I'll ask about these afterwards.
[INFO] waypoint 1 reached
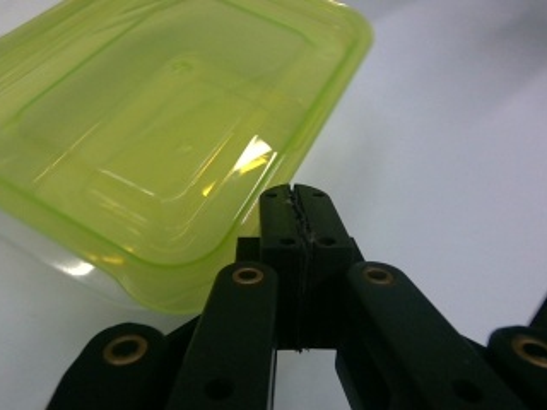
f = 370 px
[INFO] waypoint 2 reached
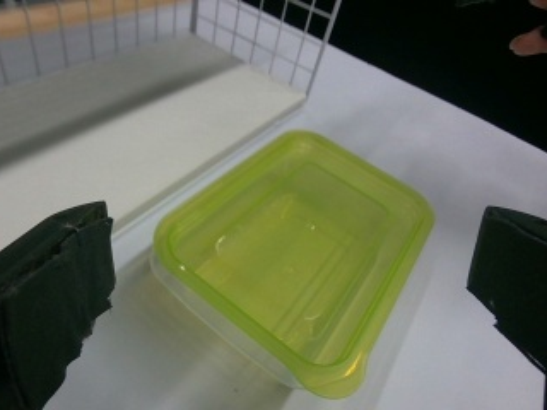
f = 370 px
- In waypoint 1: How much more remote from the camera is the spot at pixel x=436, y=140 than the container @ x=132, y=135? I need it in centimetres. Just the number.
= 3.1
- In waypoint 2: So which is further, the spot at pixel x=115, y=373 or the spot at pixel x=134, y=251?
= spot at pixel x=134, y=251
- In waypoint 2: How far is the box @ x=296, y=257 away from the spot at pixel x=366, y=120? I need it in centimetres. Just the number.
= 20.7
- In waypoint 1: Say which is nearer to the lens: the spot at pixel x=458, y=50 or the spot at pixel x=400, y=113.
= spot at pixel x=400, y=113
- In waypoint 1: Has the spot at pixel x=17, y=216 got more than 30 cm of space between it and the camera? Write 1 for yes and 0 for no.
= 0
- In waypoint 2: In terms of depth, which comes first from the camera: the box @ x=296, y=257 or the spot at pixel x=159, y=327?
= spot at pixel x=159, y=327
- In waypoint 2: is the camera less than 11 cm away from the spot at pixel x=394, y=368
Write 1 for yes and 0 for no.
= 0
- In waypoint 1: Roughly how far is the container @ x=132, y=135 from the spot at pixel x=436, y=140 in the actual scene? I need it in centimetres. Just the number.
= 15.7
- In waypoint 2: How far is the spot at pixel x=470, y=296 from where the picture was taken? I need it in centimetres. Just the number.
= 26.1
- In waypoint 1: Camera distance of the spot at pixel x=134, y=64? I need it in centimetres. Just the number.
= 19.4
